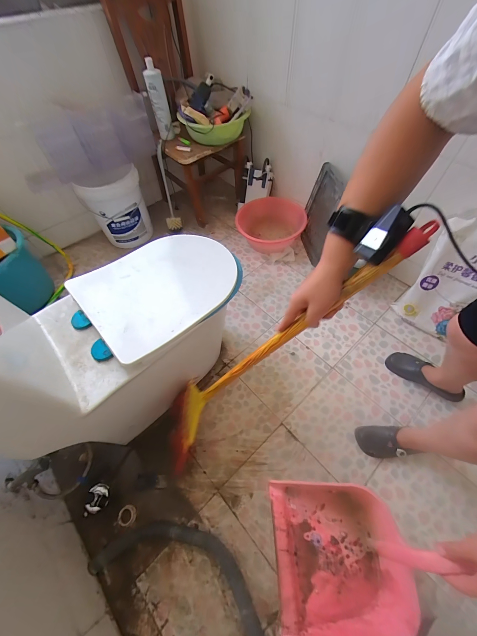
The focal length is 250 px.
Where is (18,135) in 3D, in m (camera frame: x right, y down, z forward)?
(-0.907, -0.753, 1.022)

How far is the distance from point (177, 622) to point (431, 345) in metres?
1.240

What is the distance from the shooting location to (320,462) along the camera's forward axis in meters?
0.840

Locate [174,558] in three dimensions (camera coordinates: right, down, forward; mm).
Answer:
(-184, 695, 716)

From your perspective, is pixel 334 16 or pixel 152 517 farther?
pixel 152 517

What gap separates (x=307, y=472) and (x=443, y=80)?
0.942m

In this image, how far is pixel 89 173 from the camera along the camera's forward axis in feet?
4.093

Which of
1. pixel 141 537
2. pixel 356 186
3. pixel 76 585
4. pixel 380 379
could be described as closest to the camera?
pixel 356 186

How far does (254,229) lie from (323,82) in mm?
720

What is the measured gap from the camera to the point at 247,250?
1.405 m

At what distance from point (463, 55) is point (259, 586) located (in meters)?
1.074

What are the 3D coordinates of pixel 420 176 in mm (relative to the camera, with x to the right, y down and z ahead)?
(232, -181, 317)

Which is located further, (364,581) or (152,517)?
(152,517)

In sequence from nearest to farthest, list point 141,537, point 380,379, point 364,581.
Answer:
point 364,581
point 141,537
point 380,379

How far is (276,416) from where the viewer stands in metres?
0.924

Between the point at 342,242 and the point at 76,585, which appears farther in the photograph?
the point at 76,585

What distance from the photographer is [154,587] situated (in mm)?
685

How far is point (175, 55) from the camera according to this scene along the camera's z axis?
119.3 cm

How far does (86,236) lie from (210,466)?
1520 mm

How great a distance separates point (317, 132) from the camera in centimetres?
116.6

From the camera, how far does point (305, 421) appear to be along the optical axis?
904mm

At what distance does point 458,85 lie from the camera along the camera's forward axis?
21.6cm

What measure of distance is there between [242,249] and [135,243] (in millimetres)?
645
